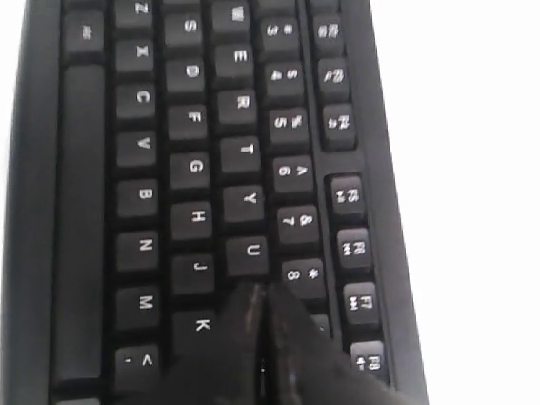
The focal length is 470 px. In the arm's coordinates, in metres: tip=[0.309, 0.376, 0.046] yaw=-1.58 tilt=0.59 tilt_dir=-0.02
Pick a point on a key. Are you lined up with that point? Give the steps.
Key: at (137, 362)
Going straight down, the gripper lands at: (259, 336)
Offset right in the picture ≈ -0.040 m
Offset up in the picture ≈ -0.008 m
Picture right, in the arm's axes = (cos(yaw), sin(yaw)) = (cos(-1.58), sin(-1.58)) = (-0.009, -1.000)
Picture up, in the arm's axes = (-sin(yaw), cos(yaw)) = (1.000, -0.009)
Move = offset right × picture right + offset up × picture up = -0.040 × (-0.009, -1.000) + (-0.008) × (1.000, -0.009) = (-0.008, 0.040) m
Target = tip + move = (0.309, 0.376) + (-0.008, 0.040) = (0.301, 0.416) m
Distance to move = √((-0.008)² + 0.040²) = 0.041 m
Lined up (within 0.02 m)? 0.041 ≥ 0.02, so no
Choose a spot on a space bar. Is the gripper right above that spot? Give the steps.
Space bar: at (78, 304)
Going straight down, the gripper lands at: (259, 336)
Offset right in the picture ≈ -0.061 m
Offset up in the picture ≈ 0.009 m
Picture right, in the arm's axes = (cos(yaw), sin(yaw)) = (cos(-1.58), sin(-1.58)) = (-0.009, -1.000)
Picture up, in the arm's axes = (-sin(yaw), cos(yaw)) = (1.000, -0.009)
Move = offset right × picture right + offset up × picture up = -0.061 × (-0.009, -1.000) + 0.009 × (1.000, -0.009) = (0.010, 0.061) m
Target = tip + move = (0.309, 0.376) + (0.010, 0.061) = (0.319, 0.437) m
Distance to move = √(0.010² + 0.061²) = 0.062 m
Lined up (within 0.02 m)? 0.062 ≥ 0.02, so no
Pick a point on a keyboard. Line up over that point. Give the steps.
Keyboard: at (200, 151)
Going straight down, the gripper lands at: (259, 336)
Offset right in the picture ≈ -0.023 m
Offset up in the picture ≈ 0.066 m
Picture right, in the arm's axes = (cos(yaw), sin(yaw)) = (cos(-1.58), sin(-1.58)) = (-0.009, -1.000)
Picture up, in the arm's axes = (-sin(yaw), cos(yaw)) = (1.000, -0.009)
Move = offset right × picture right + offset up × picture up = -0.023 × (-0.009, -1.000) + 0.066 × (1.000, -0.009) = (0.066, 0.022) m
Target = tip + move = (0.309, 0.376) + (0.066, 0.022) = (0.375, 0.398) m
Distance to move = √(0.066² + 0.022²) = 0.070 m
Lined up before the move (within 0.02 m)? 0.070 ≥ 0.02, so no
